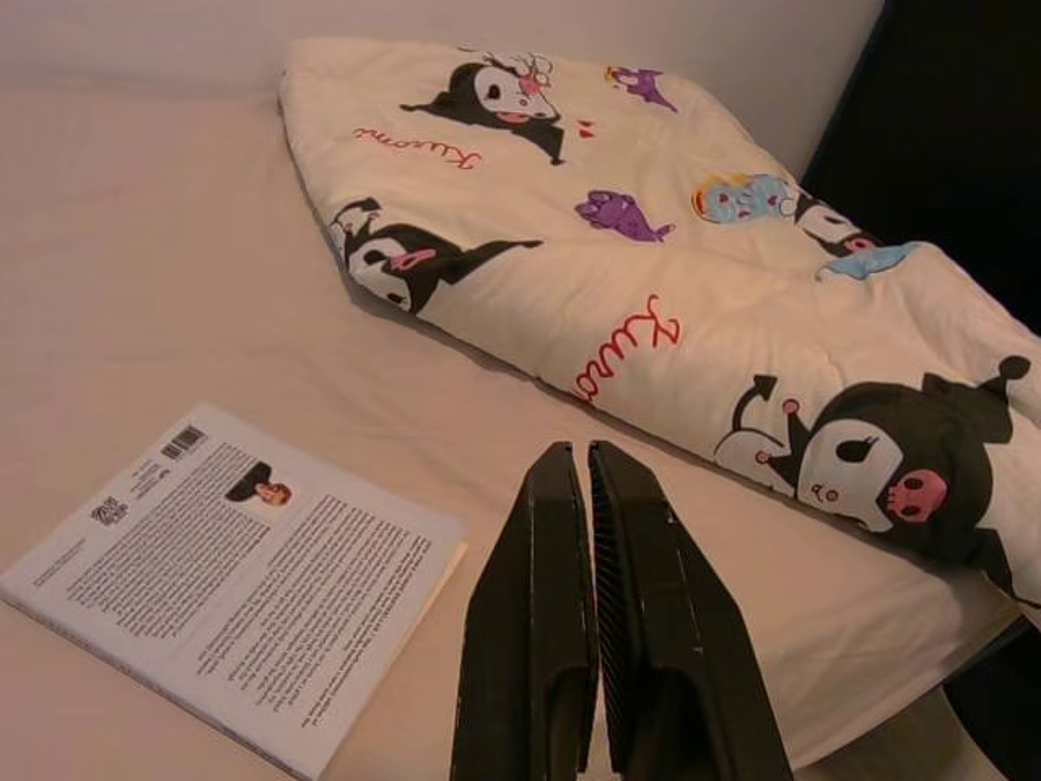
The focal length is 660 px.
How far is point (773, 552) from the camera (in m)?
0.473
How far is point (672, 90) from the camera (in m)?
1.013
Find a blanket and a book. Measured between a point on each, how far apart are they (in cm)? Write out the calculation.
Blanket: pixel (579, 218), depth ≈ 70.3 cm
Book: pixel (244, 576), depth ≈ 35.7 cm
Offset in the image plane ≈ 35.0 cm
Depth offset = 70.3 - 35.7 = 34.6 cm
Straight-line distance = √(offset in the image plane² + depth offset²) = √(35.0² + 34.6²) = 49.2 cm
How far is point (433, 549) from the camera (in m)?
0.380
